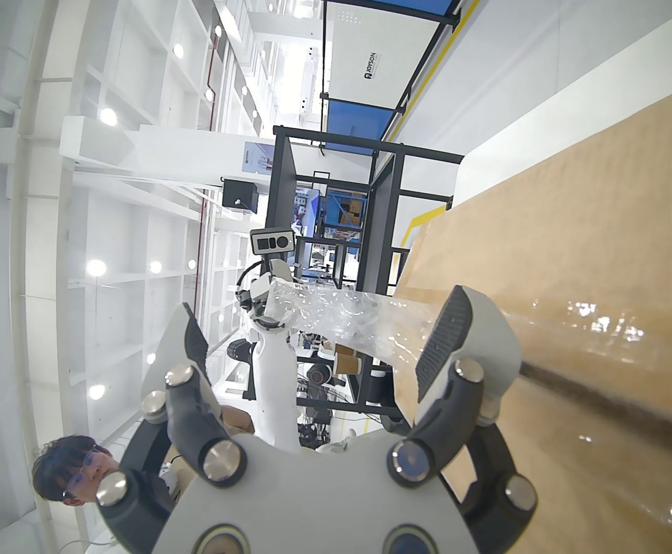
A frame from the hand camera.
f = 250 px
(1) In this image, which is closer: the spot at (80, 297) or the cardboard box at (567, 251)?
A. the cardboard box at (567, 251) B. the spot at (80, 297)
Solution: A
(2) How do the spot at (97, 100) and the spot at (573, 510) compare, which is closer to the camera?
A. the spot at (573, 510) B. the spot at (97, 100)
Solution: A
(3) Is the camera more than 0.8 inches away from the spot at (428, 523)?
A. No B. Yes
Solution: B
(4) Quick one: depth of the spot at (531, 174)?
A. 3.9 inches B. 6.0 inches C. 9.4 inches D. 2.5 inches
Solution: B
(5) Is it the case that the spot at (454, 426) lies farther from the camera than the spot at (519, 29)?
A. No B. Yes
Solution: A
(6) Work out how far the cardboard box at (567, 251) is from the spot at (531, 174).
A. 0.4 inches B. 2.6 inches C. 1.4 inches D. 0.8 inches
Solution: B
